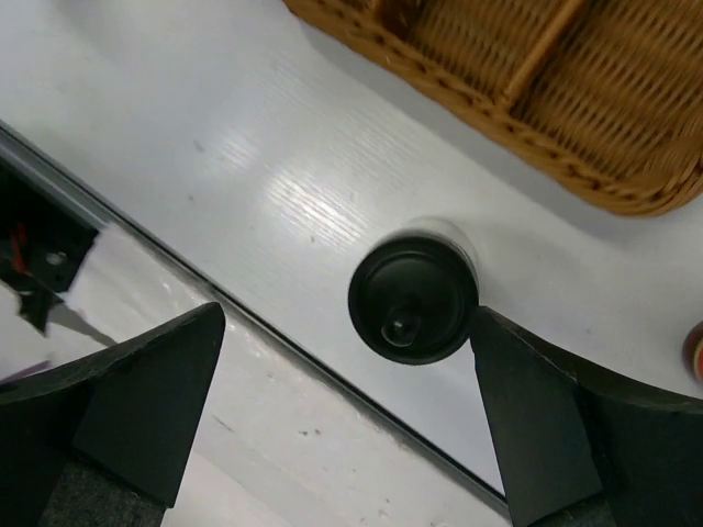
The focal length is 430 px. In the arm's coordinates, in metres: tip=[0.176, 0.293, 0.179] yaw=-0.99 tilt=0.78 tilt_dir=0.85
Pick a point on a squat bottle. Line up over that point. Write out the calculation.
Squat bottle: at (414, 298)
Where the gripper would land: (376, 288)
Offset right in the image: about 0.017 m
Offset up in the image: about -0.003 m
Image right, in the arm's axes = (cos(yaw), sin(yaw)) = (cos(-0.99), sin(-0.99)) = (0.549, -0.836)
Image up, in the arm's axes = (-sin(yaw), cos(yaw)) = (0.836, 0.549)
Move = offset right * image right + offset up * image up = 0.017 * (0.549, -0.836) + (-0.003) * (0.836, 0.549) = (0.007, -0.016) m
Target = tip + move = (0.176, 0.293) + (0.007, -0.016) = (0.183, 0.277) m
Length of the move = sqrt(0.007^2 + (-0.016)^2) = 0.017 m
Already lined up (within 0.02 m)? 0.017 < 0.02, so yes
